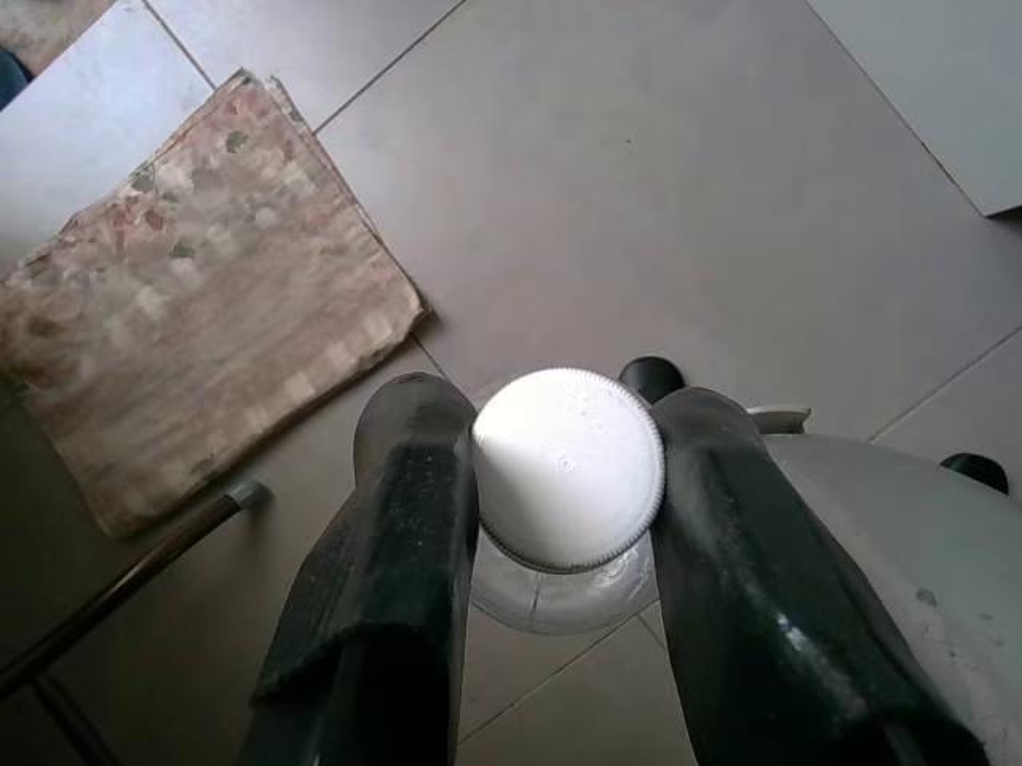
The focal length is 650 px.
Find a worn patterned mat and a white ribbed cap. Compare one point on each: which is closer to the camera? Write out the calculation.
Worn patterned mat: at (192, 302), depth ≈ 67.6 cm
White ribbed cap: at (569, 466), depth ≈ 8.5 cm
Depths: 8.5 < 67.6
Closer to the camera: white ribbed cap
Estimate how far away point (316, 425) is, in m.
0.68
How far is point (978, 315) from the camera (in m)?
0.61
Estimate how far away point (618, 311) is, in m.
0.64
